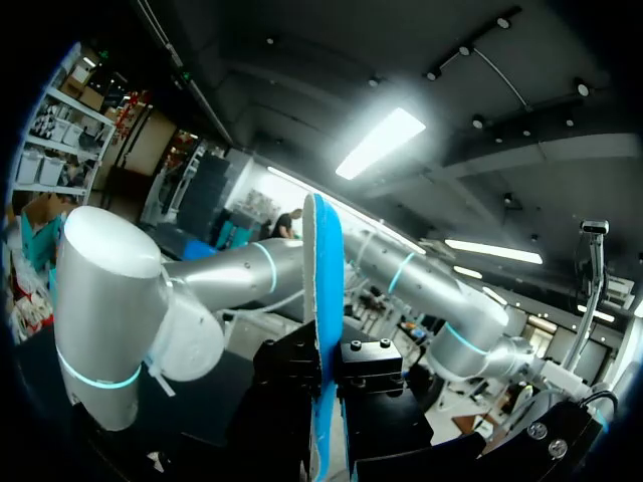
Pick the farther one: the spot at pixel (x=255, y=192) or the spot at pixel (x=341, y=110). spot at pixel (x=255, y=192)
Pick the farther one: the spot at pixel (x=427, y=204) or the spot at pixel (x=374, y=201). spot at pixel (x=374, y=201)
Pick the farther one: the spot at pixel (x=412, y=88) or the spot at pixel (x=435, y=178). spot at pixel (x=435, y=178)
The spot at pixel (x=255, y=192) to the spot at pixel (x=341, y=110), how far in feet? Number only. 8.8
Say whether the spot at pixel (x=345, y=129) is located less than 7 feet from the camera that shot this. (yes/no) no
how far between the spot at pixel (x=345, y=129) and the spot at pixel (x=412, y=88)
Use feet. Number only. 4.6
